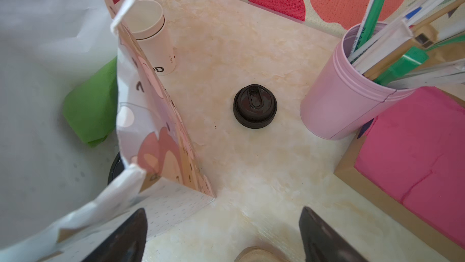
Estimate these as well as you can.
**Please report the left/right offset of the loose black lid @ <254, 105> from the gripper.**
6.5 centimeters to the right to line up with the loose black lid @ <254, 105>.

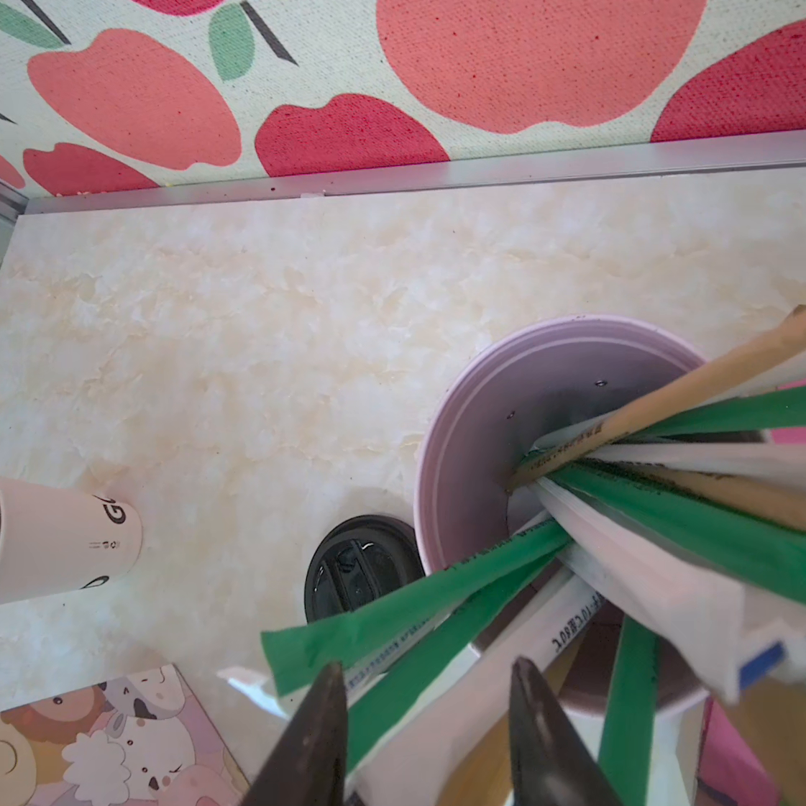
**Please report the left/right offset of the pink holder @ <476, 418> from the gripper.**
1.9 centimeters to the right to line up with the pink holder @ <476, 418>.

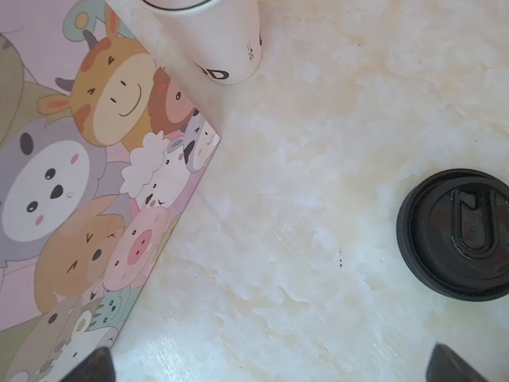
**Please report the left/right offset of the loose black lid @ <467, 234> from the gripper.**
13.9 centimeters to the right to line up with the loose black lid @ <467, 234>.

